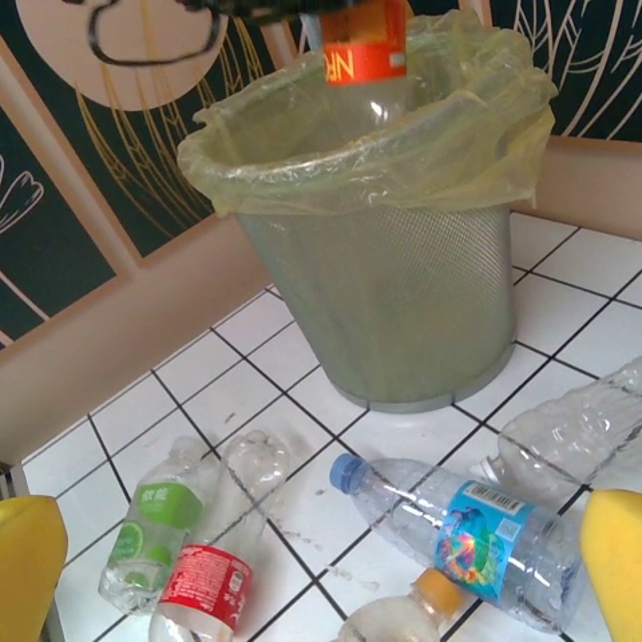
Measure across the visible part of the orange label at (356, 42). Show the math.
Real span ≈ 5.5 cm
Opposite edges: (323, 42), (405, 42)
Span in the image = 405 - 323 = 82 px
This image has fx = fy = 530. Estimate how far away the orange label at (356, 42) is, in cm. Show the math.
Depth = focal length · real span / span in the image = 530 · 5.5 / 82 = 35.5 cm
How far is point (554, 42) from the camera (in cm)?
53.7
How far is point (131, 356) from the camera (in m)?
0.78
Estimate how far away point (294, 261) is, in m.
0.42
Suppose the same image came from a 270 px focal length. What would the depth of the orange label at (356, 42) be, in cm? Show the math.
Depth = focal length · real span / span in the image = 270 · 5.5 / 82 = 18.1 cm
